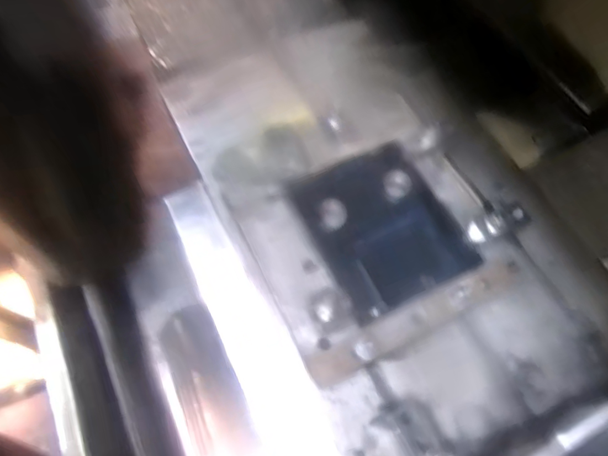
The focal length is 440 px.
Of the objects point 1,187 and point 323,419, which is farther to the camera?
point 1,187

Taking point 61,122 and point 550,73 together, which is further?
point 550,73

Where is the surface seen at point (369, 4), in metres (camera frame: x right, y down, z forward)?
(0.219, -0.743, 1.460)

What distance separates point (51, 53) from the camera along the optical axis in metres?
1.38

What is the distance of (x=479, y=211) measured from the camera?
69.7cm

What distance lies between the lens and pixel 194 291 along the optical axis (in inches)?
44.92

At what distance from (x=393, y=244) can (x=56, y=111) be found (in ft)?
3.04

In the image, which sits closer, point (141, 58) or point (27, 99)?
point (27, 99)

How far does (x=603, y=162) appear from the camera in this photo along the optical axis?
120.0 centimetres

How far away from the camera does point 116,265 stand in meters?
1.34

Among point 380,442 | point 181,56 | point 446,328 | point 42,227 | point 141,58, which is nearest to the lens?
point 380,442

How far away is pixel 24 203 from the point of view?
1.17 meters

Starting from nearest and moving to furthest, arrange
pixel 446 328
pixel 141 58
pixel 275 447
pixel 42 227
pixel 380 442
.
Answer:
pixel 380 442 → pixel 446 328 → pixel 275 447 → pixel 42 227 → pixel 141 58

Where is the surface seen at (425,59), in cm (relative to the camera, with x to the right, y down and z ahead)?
(37.9, -52.6, 137.0)

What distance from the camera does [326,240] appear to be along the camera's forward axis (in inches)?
26.03

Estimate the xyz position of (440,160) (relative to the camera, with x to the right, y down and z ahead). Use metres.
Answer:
(0.225, -0.110, 0.720)

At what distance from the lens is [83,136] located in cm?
112.0

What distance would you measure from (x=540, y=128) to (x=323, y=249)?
3.801ft

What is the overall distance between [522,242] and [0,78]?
117.0 centimetres

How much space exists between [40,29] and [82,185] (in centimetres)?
53.4

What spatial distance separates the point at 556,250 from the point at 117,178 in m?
1.06

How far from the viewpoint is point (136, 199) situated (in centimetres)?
126.1

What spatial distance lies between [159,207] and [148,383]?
505mm
